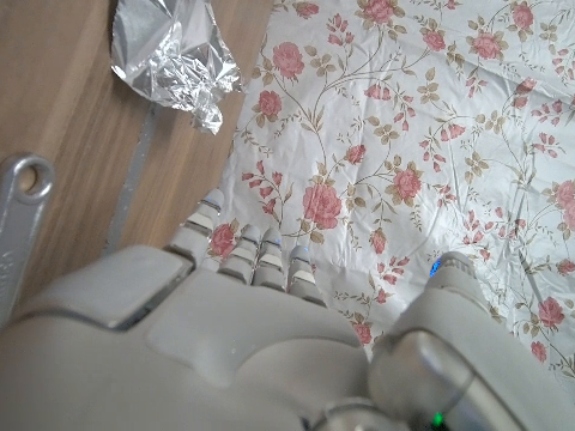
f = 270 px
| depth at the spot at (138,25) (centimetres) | 17.5 |
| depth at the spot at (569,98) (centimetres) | 56.3 |
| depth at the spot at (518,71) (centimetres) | 56.1 |
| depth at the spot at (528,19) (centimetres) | 56.8 |
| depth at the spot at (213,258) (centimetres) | 51.3 |
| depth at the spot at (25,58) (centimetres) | 12.7 |
